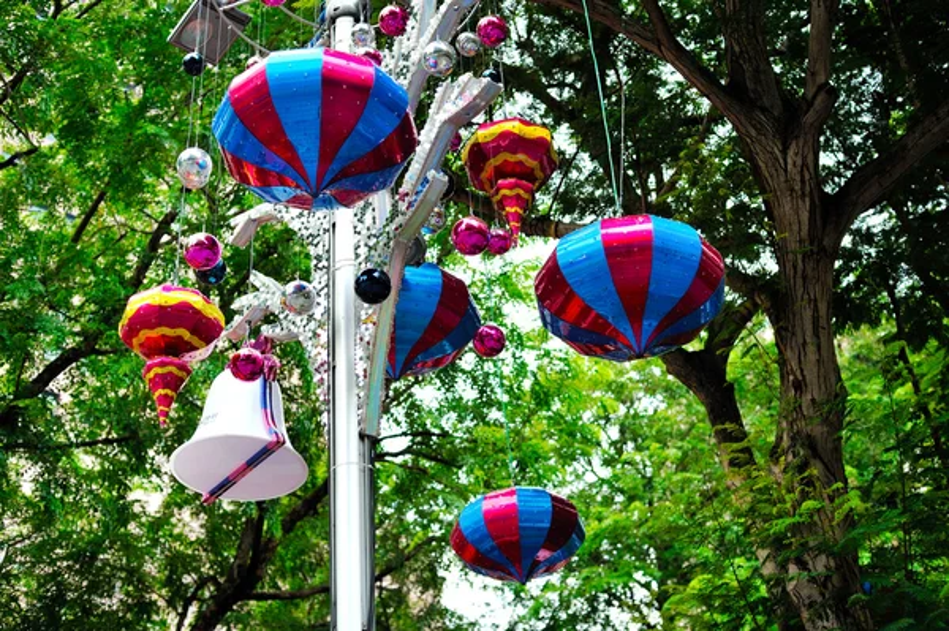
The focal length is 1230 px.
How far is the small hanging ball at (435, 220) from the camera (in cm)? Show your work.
Edge pixels: (442, 207), (426, 234)
Physical size ≈ 12.9 cm
Apparent size = sqrt((442 - 426)^2 + (234 - 207)^2) = 31 px
Depth = focal length * physical size / apparent size = 1230 * 12.9 / 31 = 511.8 cm
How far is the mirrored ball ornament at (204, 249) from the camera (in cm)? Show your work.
Edge pixels: (182, 252), (222, 252)
Physical size ≈ 16.0 cm
Apparent size = 222 - 182 = 40 px
Depth = focal length * physical size / apparent size = 1230 * 16.0 / 40 = 492.0 cm
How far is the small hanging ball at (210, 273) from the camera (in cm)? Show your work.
Edge pixels: (197, 279), (226, 265)
Physical size ≈ 13.4 cm
Apparent size = sqrt((226 - 197)^2 + (279 - 265)^2) = 32 px
Depth = focal length * physical size / apparent size = 1230 * 13.4 / 32 = 515.1 cm
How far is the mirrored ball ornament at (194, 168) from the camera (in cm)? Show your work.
Edge pixels: (194, 146), (194, 190)
Physical size ≈ 17.0 cm
Apparent size = 190 - 146 = 44 px
Depth = focal length * physical size / apparent size = 1230 * 17.0 / 44 = 475.2 cm
